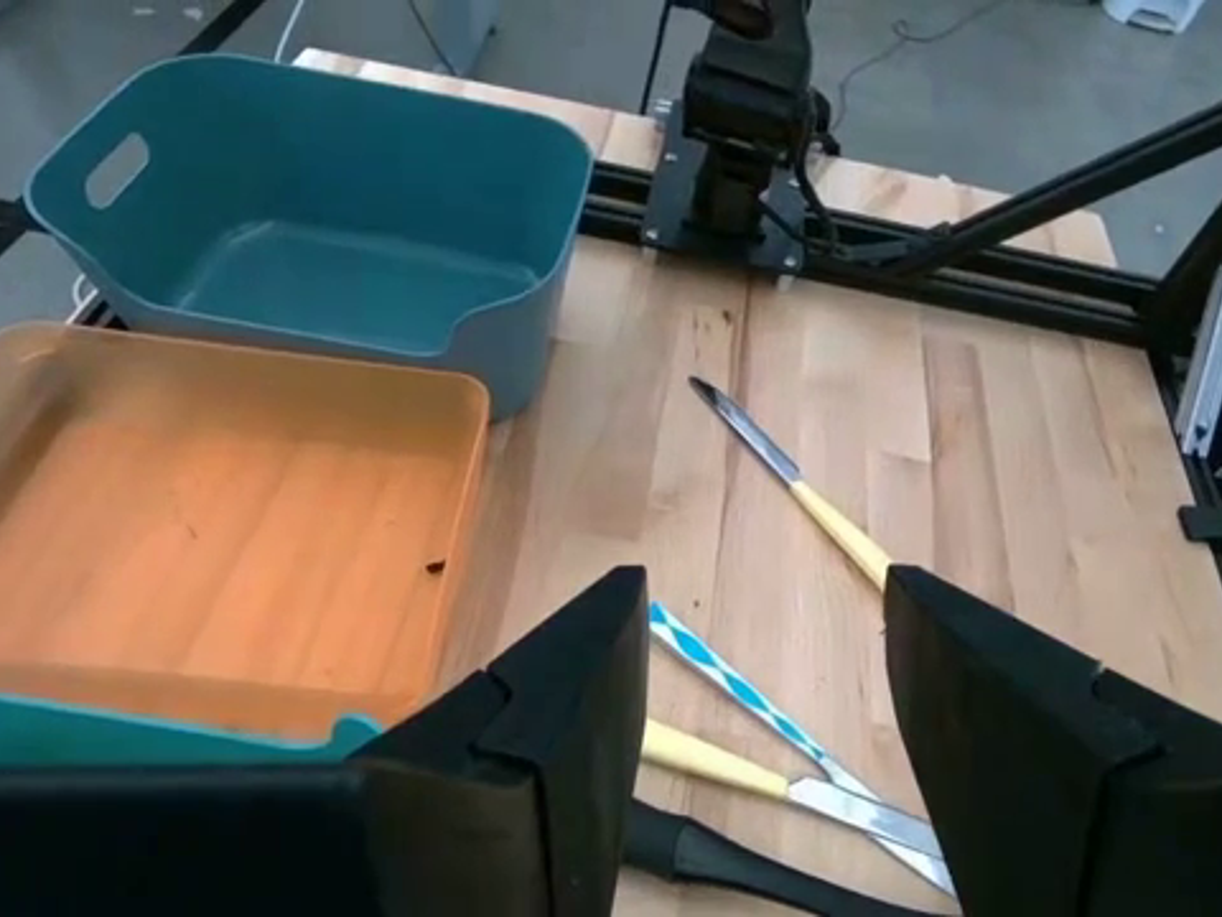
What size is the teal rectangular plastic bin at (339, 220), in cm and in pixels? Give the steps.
True span ≈ 28.1 cm
Edges: (55, 151), (564, 278)
Span in pixels = sqrt((564 - 55)^2 + (278 - 151)^2) = 525 px
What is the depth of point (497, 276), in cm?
59.5
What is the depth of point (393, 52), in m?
2.367
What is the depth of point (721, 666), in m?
0.436
